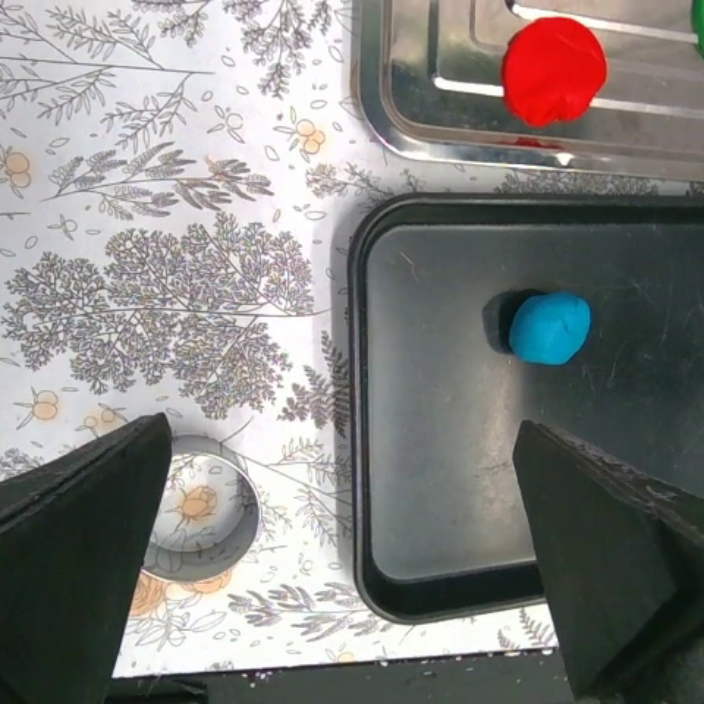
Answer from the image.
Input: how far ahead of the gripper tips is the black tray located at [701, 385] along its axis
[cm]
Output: About 17.4 cm
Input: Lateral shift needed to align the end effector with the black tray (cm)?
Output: 23.7 cm right
